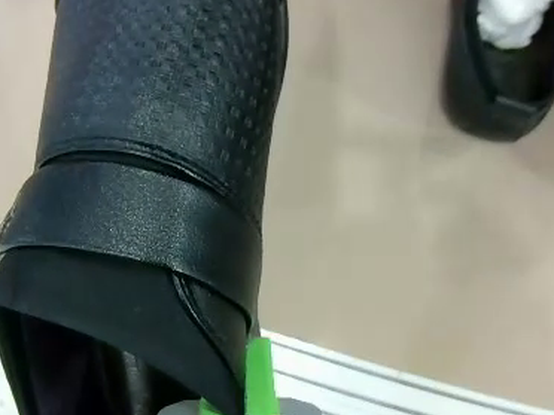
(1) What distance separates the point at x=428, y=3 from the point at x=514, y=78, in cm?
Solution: 9.1 cm
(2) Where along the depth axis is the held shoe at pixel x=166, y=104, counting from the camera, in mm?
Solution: The camera is 122 mm from the held shoe at pixel x=166, y=104.
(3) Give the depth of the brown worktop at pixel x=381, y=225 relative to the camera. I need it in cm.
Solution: 38.7 cm.
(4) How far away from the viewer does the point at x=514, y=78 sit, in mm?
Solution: That's 312 mm.
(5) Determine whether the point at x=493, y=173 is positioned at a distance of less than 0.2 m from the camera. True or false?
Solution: false
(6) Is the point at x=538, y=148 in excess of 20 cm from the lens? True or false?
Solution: true
